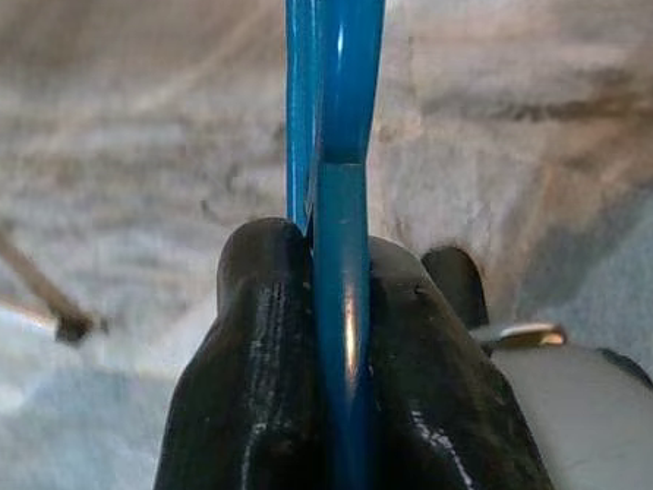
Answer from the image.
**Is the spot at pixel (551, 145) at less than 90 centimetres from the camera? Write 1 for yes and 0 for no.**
1

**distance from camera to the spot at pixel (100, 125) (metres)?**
~0.697 metres

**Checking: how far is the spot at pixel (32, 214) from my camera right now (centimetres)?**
~70.6 centimetres

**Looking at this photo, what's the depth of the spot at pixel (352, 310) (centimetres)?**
~6.7 centimetres

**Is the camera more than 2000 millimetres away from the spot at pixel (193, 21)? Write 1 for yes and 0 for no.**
0

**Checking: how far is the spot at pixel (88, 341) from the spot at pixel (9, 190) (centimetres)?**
~21.2 centimetres

